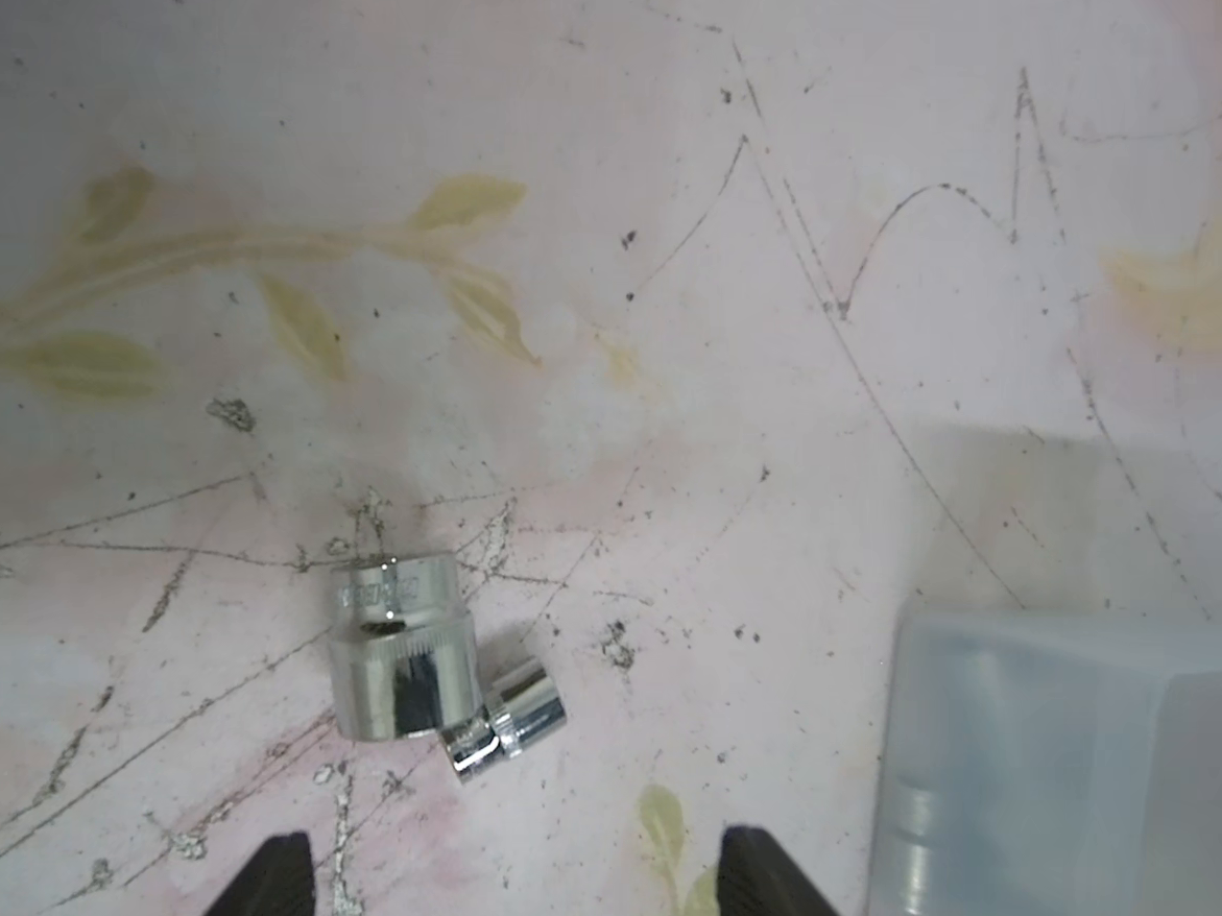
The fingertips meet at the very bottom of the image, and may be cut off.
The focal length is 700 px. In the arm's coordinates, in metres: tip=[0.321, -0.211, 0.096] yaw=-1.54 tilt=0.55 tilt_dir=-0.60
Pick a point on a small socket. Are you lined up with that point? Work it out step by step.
Small socket: at (509, 721)
Going straight down, the gripper lands at: (435, 740)
Error right in the picture ≈ 0.021 m
Error up in the picture ≈ -0.005 m, after correcting for the viewing angle (in raw pixels, the point is above the landing spot)
Picture right, in the arm's axes = (cos(yaw), sin(yaw)) = (cos(-1.54), sin(-1.54)) = (0.031, -1.000)
Picture up, in the arm's axes = (-sin(yaw), cos(yaw)) = (1.000, 0.031)
Move = error right * picture right + error up * picture up = 0.021 * (0.031, -1.000) + (-0.005) * (1.000, 0.031) = (-0.004, -0.021) m
Target = tip + move = (0.321, -0.211) + (-0.004, -0.021) = (0.317, -0.232) m
Length of the move = sqrt((-0.004)^2 + (-0.021)^2) = 0.021 m
Lined up (within 0.02 m)? 0.021 >= 0.02, so no
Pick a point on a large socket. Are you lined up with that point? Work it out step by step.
Large socket: at (388, 664)
Going straight down, the gripper lands at: (435, 740)
Error right in the picture ≈ -0.010 m
Error up in the picture ≈ 0.014 m
Picture right, in the arm's axes = (cos(yaw), sin(yaw)) = (cos(-1.54), sin(-1.54)) = (0.031, -1.000)
Picture up, in the arm's axes = (-sin(yaw), cos(yaw)) = (1.000, 0.031)
Move = error right * picture right + error up * picture up = -0.010 * (0.031, -1.000) + 0.014 * (1.000, 0.031) = (0.014, 0.010) m
Target = tip + move = (0.321, -0.211) + (0.014, 0.010) = (0.335, -0.201) m
Length of the move = sqrt(0.014^2 + 0.010^2) = 0.017 m
Lined up (within 0.02 m)? 0.017 < 0.02, so yes
